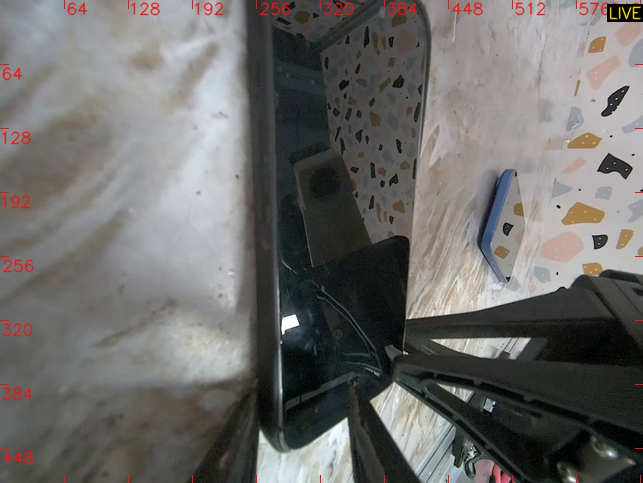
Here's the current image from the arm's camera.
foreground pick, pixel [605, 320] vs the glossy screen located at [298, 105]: The glossy screen located at [298, 105]
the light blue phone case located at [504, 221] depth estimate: 26 centimetres
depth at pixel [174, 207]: 6 centimetres
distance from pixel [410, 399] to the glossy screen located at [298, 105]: 20 centimetres
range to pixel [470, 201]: 22 centimetres
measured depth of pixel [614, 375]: 9 centimetres
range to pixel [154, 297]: 6 centimetres
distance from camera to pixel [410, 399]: 20 centimetres
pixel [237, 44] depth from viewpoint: 7 centimetres
